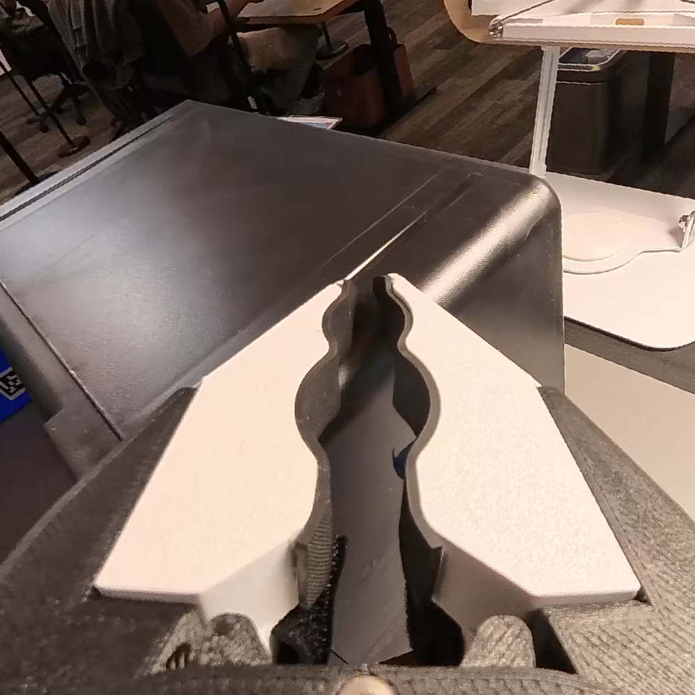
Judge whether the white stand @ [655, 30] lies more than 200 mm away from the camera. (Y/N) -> Y.
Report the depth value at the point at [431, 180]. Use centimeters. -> Depth: 19.1 cm.
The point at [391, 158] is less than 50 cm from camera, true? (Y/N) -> Y.
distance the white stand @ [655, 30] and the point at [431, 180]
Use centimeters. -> 25.3 cm or so.
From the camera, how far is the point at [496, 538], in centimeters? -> Looks like 7.1 cm.
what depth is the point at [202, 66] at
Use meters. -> Its depth is about 2.186 m.
